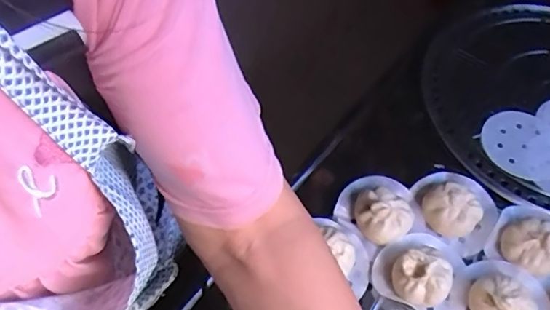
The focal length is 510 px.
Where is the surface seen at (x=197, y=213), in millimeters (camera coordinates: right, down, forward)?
(-46, 35, 303)

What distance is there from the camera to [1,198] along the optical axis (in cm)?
21.5

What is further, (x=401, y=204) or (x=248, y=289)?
(x=401, y=204)

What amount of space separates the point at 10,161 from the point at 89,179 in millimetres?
47

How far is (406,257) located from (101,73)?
361mm

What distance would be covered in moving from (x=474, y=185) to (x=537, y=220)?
7.2cm

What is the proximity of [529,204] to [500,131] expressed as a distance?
10.5 centimetres

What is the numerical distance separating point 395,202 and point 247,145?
0.287 metres

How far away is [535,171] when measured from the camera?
0.600 m

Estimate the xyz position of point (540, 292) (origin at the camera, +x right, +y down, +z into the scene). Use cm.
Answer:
(26.7, 13.7, 50.9)

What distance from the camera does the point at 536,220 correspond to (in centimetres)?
53.1

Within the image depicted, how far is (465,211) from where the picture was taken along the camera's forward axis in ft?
1.729

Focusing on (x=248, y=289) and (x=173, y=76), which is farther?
(x=248, y=289)

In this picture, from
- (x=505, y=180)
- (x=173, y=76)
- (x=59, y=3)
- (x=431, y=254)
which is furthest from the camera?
(x=505, y=180)

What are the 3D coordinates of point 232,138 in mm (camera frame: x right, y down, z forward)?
(-23, -9, 271)

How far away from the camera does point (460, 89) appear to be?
672 millimetres

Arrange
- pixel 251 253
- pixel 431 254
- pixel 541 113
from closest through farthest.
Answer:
pixel 251 253 → pixel 431 254 → pixel 541 113

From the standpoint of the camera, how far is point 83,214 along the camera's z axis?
25.6cm

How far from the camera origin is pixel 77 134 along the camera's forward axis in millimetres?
237

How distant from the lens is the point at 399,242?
522 millimetres

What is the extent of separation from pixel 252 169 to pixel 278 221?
47 millimetres

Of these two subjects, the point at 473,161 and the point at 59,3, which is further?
the point at 473,161

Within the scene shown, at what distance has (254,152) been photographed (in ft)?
0.954
